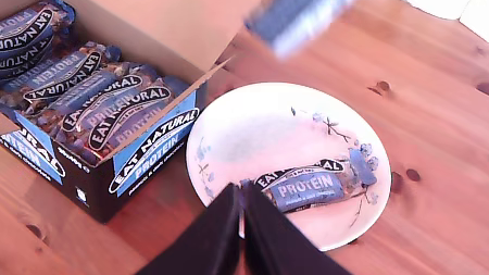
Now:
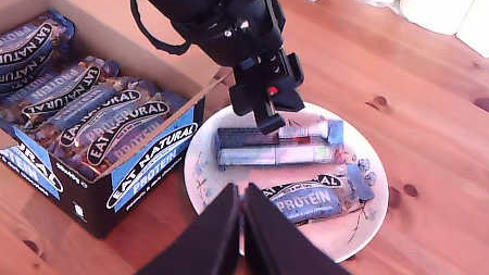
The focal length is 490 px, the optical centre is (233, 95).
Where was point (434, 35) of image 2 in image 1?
[437, 20]
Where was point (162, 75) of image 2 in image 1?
[163, 60]
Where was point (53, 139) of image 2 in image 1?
[55, 124]
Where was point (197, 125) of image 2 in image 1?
[198, 110]
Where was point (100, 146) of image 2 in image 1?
[102, 131]
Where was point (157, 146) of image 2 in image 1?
[158, 131]
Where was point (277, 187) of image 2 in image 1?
[279, 172]
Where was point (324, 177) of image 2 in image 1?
[326, 162]
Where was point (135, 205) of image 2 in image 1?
[137, 190]
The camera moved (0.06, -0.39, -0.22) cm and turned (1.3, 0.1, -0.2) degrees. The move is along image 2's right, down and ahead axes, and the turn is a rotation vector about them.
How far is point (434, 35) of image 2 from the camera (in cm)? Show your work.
Match in image 1: (437, 20)
Lens distortion: small
With the camera's turn undone = (437, 20) rotated by (-1.3, -0.1, 0.2) degrees = (436, 32)
Shift in y = 32 - 35 = -3 px, too small to triangulate
Estimated depth ≈ 71.5 cm
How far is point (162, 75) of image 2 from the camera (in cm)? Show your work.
Match in image 1: (163, 60)
Lens distortion: small
With the camera's turn undone = (163, 60) rotated by (-1.3, -0.1, 0.2) degrees = (162, 71)
Shift in y = 71 - 75 = -4 px, too small to triangulate
Estimated depth ≈ 50.0 cm
